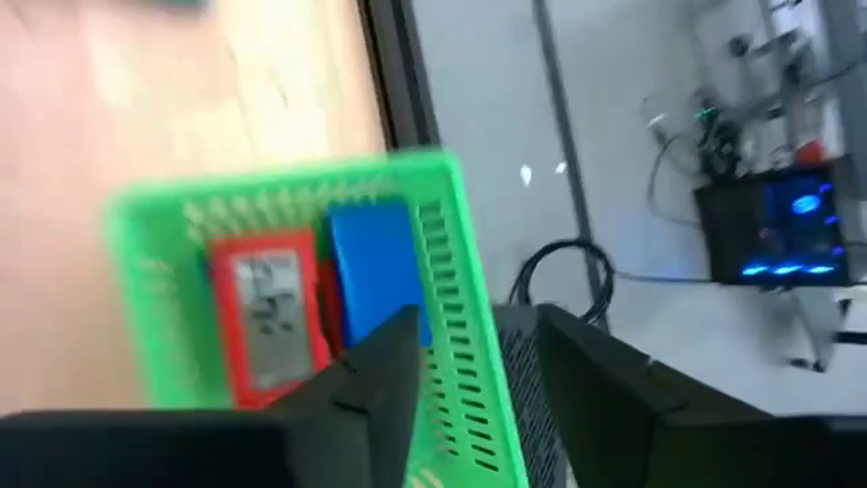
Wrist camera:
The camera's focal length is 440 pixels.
(1) Quick one: gripper-relative move to the green slatted plastic basket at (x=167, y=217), all three components? (in inches) No need to be exact. Use signs: + is left and down and forward.
Solution: 4, -1, 1
(2) relative position of the blue block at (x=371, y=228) wrt fingertips in gripper coords
(in inches) No need to be exact. Use signs: + is left and down and forward.
Solution: 1, 0, 3
